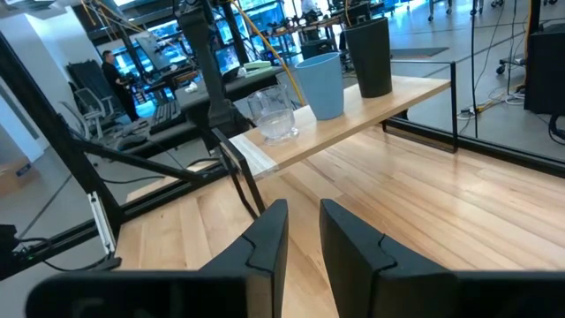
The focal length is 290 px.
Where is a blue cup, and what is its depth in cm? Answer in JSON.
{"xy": [319, 71], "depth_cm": 47.5}
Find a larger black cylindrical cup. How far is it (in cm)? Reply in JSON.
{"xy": [367, 39], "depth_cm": 49.9}
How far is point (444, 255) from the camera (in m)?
0.378
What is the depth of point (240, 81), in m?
1.127
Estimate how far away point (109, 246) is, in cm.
62.5
